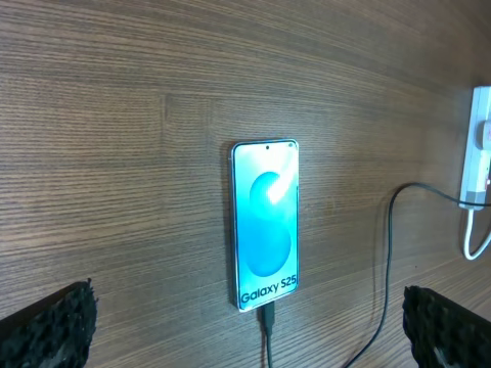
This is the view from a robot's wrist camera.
After a horizontal flip of the image, would the phone @ (263, 159) sit on the left side of the socket @ (475, 183)? Answer: No
If the phone @ (263, 159) is towed to the left on screen, is it being pulled toward the socket @ (475, 183)? Answer: No
